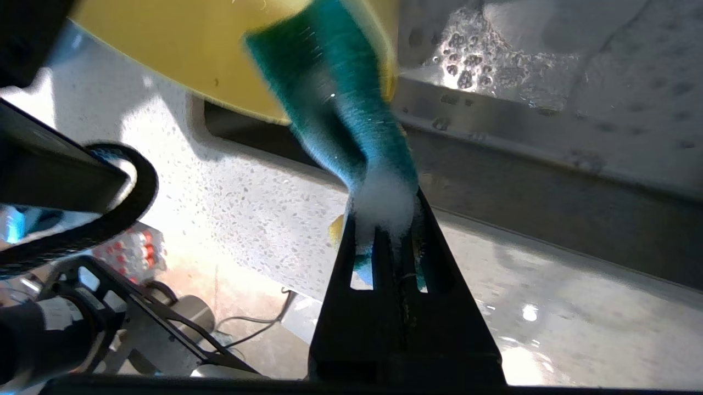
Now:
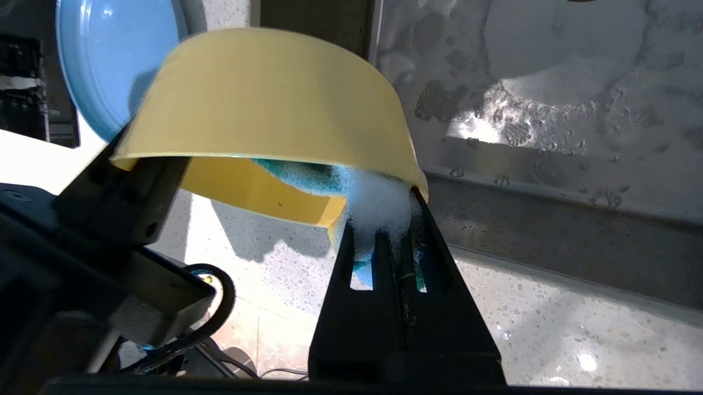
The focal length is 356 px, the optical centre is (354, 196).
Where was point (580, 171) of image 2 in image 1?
[568, 132]
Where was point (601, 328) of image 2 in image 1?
[592, 306]
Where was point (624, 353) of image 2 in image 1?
[613, 332]
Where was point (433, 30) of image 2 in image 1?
out of view
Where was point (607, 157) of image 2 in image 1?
[598, 119]
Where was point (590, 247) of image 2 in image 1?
[579, 215]
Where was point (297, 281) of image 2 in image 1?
[252, 239]
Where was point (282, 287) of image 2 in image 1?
[234, 245]
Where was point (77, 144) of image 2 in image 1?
out of view
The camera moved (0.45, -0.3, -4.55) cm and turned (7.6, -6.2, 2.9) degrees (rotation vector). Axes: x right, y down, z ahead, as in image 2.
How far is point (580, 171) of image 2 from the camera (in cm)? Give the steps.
In image 1: (568, 132)
Lens distortion: small
Corrected for the turn = (568, 132) rotated by (-7.6, 6.2, -2.9) degrees = (617, 165)
Disparity in x = 617 - 580 = 37 px
Pixels from centre = 617 - 354 = 263 px
Depth = (focal length × move right - pixels from centre × move ahead) / disparity = (356 × 0.45 - 263 × (-4.55)) / 37 = (160.2 - (-1196.65)) / 37 = 1356.85 / 37 = 36.7 cm
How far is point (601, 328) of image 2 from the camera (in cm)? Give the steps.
In image 1: (592, 306)
Lens distortion: small
Corrected for the turn = (592, 306) rotated by (-7.6, 6.2, -2.9) degrees = (675, 358)
Disparity in x = 675 - 601 = 74 px
Pixels from centre = 675 - 354 = 321 px
Depth = (focal length × move right - pixels from centre × move ahead) / disparity = (356 × 0.45 - 321 × (-4.55)) / 74 = (160.2 - (-1460.55)) / 74 = 1620.75 / 74 = 21.9 cm
